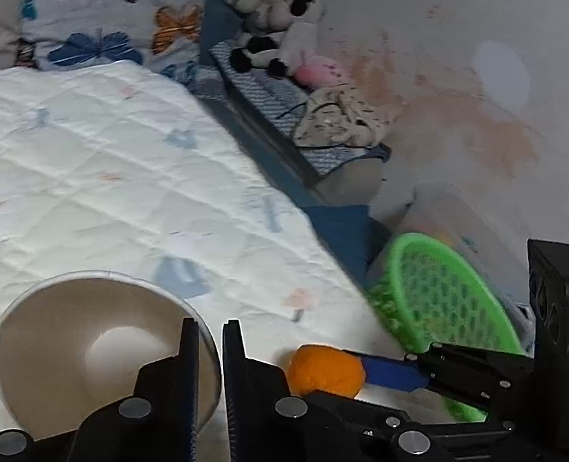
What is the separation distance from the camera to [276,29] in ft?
4.11

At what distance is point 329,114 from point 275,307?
89.9 cm

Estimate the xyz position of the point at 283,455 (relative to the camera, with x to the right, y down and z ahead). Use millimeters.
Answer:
(2, 44, 70)

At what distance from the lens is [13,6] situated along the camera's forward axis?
694 mm

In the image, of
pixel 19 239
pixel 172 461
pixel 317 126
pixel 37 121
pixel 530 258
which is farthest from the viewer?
pixel 317 126

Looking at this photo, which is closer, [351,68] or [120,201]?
[120,201]

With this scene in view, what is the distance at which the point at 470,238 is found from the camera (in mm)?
1045

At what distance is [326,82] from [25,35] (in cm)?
87.9

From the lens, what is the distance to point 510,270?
0.97 metres

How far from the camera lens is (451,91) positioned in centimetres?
105.0

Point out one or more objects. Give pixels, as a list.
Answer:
- paper cup (90, 348)

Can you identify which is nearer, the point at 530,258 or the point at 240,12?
the point at 530,258

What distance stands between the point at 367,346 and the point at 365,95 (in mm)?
1094

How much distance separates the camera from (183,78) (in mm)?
1162

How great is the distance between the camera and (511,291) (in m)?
0.97

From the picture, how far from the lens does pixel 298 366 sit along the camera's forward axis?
0.21m

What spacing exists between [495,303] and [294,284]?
366mm

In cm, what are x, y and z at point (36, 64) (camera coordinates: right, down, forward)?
(-60.7, -43.1, 80.7)
